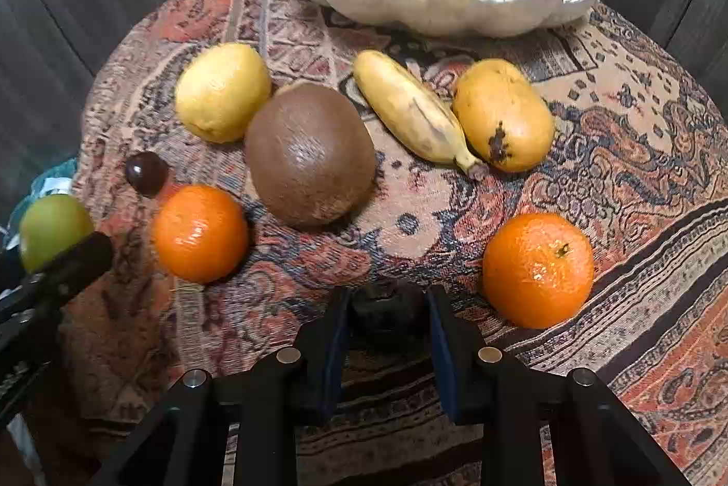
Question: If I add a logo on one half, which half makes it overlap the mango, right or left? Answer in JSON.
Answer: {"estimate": "right"}

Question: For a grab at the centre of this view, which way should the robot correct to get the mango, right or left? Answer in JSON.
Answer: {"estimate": "right"}

